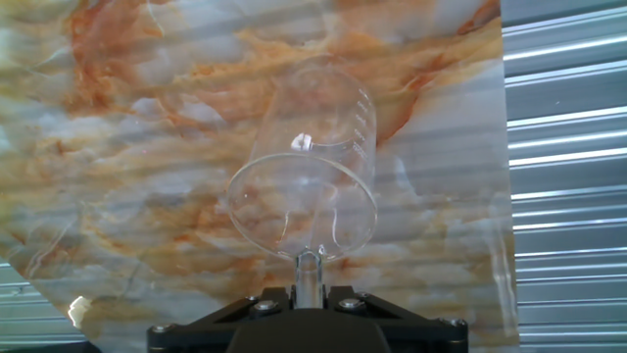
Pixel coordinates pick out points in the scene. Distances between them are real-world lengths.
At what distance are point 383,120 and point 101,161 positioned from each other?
0.276 meters

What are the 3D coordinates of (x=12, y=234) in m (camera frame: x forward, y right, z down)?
(0.532, -0.364, 0.075)

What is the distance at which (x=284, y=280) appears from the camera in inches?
20.40

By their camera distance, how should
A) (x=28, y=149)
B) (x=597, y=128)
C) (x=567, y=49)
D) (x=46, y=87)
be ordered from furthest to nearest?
(x=28, y=149), (x=46, y=87), (x=597, y=128), (x=567, y=49)

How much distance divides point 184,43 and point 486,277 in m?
0.373

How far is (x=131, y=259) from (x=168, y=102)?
9.51 inches

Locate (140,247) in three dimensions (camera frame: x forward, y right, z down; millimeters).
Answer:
(514, -203, 87)

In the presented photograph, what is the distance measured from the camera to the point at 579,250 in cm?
42.6

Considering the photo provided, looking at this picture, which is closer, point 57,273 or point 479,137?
point 479,137

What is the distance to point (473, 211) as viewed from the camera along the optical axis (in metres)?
0.412

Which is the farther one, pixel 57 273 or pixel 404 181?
pixel 57 273

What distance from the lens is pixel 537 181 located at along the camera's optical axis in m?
0.383

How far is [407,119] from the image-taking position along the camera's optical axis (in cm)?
35.9

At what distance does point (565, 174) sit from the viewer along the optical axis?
374 millimetres

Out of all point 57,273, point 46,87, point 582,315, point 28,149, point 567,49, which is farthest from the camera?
point 57,273

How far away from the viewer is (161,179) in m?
0.440

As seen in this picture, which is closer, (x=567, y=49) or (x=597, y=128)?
(x=567, y=49)

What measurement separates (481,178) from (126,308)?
19.26 inches

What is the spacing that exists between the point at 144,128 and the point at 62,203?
0.162 metres

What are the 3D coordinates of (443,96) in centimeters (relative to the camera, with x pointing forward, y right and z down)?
(34.2, 9.8, -5.8)

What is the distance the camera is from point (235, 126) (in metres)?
0.386

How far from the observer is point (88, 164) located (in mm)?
439

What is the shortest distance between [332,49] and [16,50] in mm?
262
